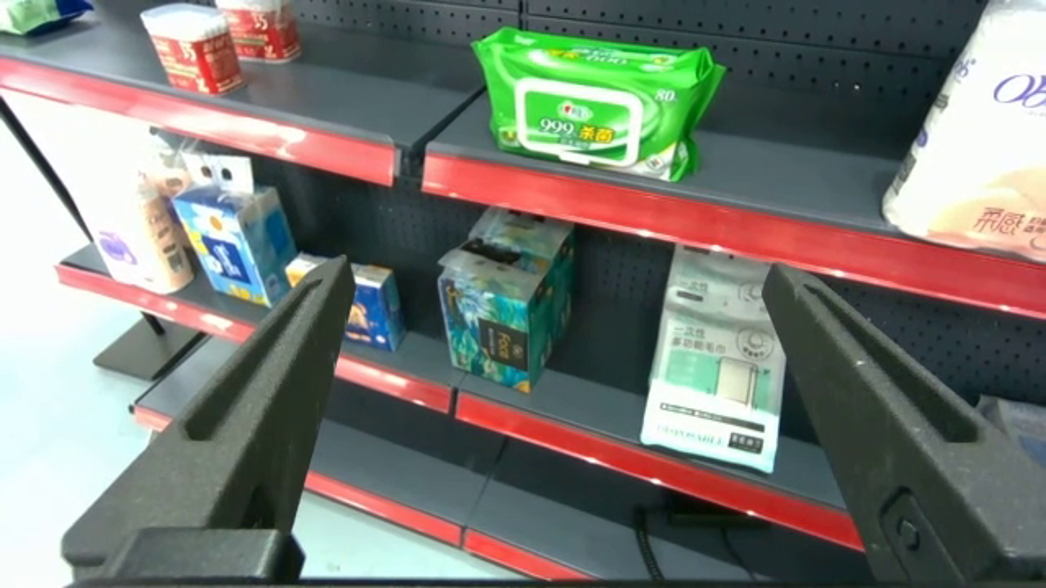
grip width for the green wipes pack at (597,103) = 0.105 metres.
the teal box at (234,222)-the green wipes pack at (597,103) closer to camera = The green wipes pack.
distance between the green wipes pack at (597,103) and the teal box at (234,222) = 0.591 metres.
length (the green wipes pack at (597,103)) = 0.187 metres.
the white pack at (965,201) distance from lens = 0.398 metres.
